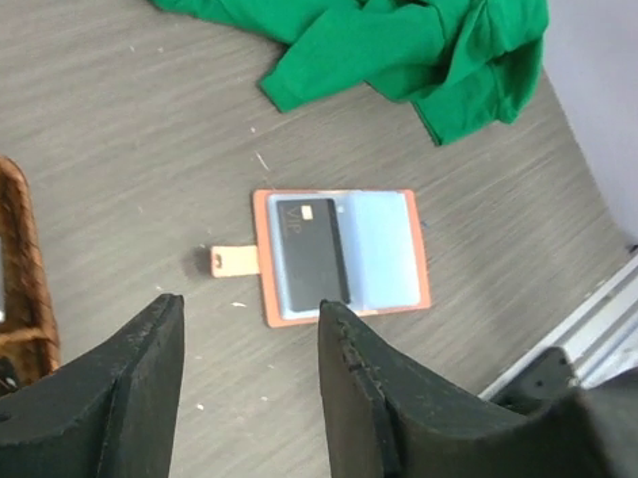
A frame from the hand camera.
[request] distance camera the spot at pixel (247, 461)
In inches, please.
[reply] Approximately 16.1 in.
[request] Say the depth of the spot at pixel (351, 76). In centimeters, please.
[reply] The depth is 47.8 cm.
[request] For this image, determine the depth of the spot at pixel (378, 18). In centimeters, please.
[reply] Maybe 47.5 cm.
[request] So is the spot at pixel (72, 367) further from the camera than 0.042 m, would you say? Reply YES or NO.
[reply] YES
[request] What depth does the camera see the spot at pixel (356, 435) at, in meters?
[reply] About 0.091 m from the camera.
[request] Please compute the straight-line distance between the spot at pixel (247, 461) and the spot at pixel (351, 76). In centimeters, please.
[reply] Somewhere around 30.6 cm.
